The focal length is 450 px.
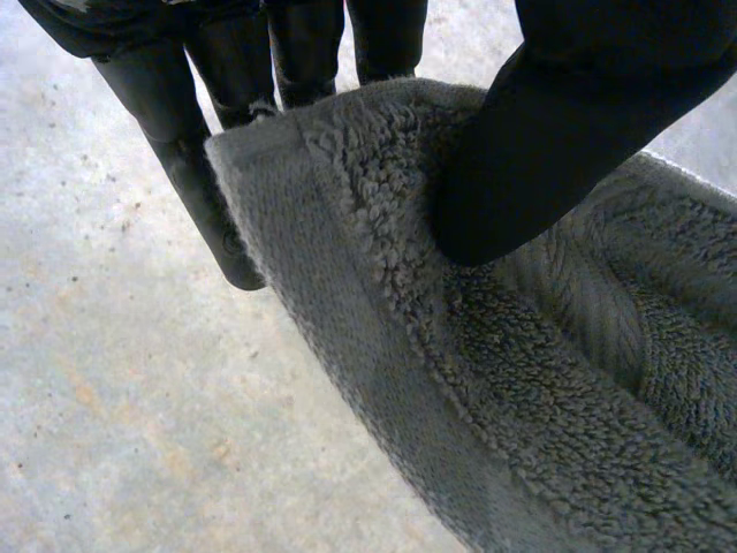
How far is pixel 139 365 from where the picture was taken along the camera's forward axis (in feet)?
2.122

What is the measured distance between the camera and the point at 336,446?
663 millimetres

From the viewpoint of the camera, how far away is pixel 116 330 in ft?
2.144

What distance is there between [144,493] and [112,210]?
16.47 inches

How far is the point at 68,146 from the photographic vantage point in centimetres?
70.8

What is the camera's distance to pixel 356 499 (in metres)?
0.649

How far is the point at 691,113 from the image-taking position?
0.947 m

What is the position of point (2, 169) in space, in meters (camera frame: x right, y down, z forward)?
(-0.556, -0.168, 0.680)

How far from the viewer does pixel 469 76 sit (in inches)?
34.86

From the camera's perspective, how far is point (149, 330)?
2.168ft

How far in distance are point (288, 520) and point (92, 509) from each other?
258mm

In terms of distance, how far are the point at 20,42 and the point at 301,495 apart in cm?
85.1

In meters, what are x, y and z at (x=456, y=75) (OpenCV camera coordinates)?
(0.170, -0.401, 0.880)

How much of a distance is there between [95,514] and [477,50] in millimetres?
1018

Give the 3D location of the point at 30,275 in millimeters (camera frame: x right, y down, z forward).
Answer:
(-493, -6, 651)

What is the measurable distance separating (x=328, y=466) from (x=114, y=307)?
15.39 inches

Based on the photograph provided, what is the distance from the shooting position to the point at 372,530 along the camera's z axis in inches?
25.25

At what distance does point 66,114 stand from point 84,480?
55.9 centimetres
